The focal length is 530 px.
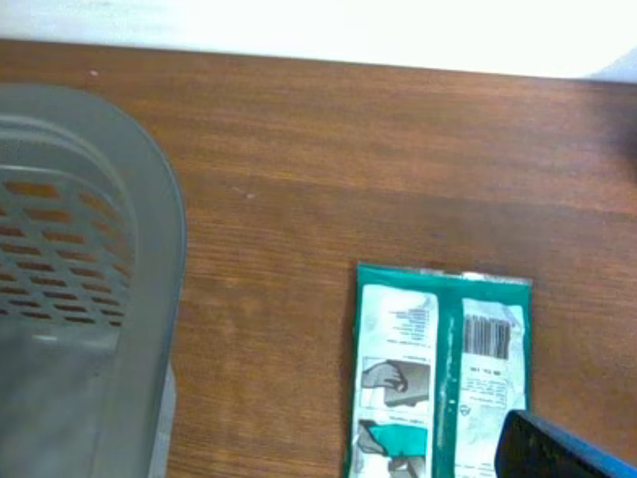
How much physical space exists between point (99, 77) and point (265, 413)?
0.387 m

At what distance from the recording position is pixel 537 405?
441mm

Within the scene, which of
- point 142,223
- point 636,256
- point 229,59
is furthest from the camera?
point 229,59

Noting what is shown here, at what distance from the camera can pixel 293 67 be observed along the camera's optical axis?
0.562m

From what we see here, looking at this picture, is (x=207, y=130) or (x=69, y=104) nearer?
(x=69, y=104)

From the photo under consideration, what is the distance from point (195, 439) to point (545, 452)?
365mm

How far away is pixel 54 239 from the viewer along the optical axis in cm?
26.5

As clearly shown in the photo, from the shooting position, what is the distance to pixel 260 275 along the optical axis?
466 mm

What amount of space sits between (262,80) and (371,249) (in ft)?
0.705

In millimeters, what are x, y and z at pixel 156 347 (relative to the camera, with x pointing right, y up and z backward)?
(-47, -31, -146)

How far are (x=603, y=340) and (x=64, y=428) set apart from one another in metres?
0.448

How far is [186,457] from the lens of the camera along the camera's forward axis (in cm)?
39.8

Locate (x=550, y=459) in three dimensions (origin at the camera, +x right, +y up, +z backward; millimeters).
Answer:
(36, -34, -86)

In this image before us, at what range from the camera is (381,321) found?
1.446 ft

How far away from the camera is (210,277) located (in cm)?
46.1

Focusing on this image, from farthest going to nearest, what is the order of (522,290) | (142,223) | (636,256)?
(636,256)
(522,290)
(142,223)

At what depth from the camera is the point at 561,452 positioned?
0.085m

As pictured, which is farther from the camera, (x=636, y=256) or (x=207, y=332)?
(x=636, y=256)

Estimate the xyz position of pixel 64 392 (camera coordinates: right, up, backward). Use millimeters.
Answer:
(-209, -127, -405)

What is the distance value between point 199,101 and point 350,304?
0.260 metres

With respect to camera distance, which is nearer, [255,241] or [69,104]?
[69,104]

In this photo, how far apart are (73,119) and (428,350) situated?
1.093 ft

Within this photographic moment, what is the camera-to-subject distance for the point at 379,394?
41.4cm
